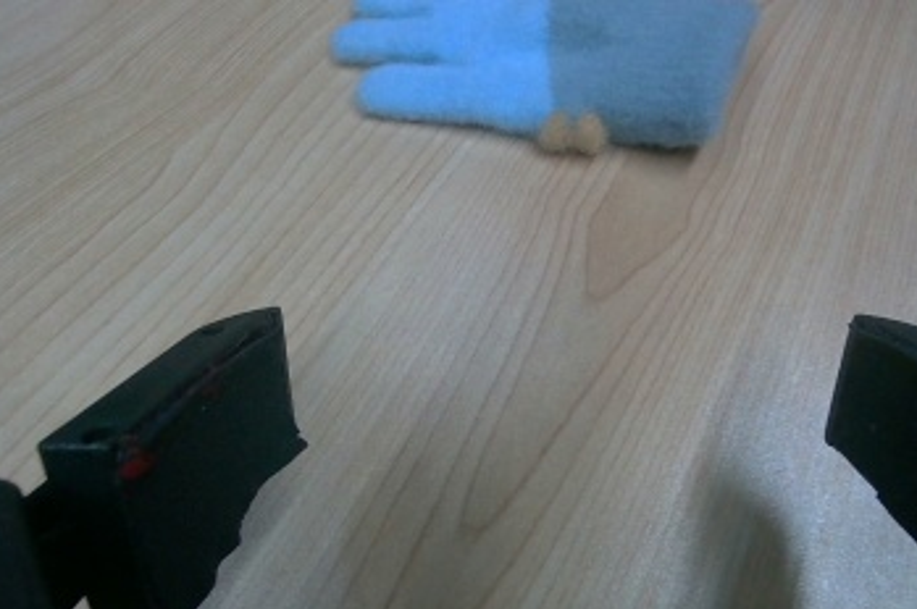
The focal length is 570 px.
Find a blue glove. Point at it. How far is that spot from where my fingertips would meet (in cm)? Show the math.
Where the fingertips would meet: pixel (555, 353), depth ≈ 11.4 cm
Blue glove: pixel (516, 66), depth ≈ 16.5 cm
Ahead = object depth - fingertip depth = 16.5 - 11.4 = 5.1 cm
Right of the fingertips ≈ -0.7 cm
Down from the fingertips ≈ -8.0 cm
Distance = √(ahead² + right² + down²) = √(5.1² + (-0.7)² + (-8.0)²) = 9.5 cm
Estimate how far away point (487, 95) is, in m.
0.162
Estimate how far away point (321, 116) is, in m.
0.173
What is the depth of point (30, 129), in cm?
17.7
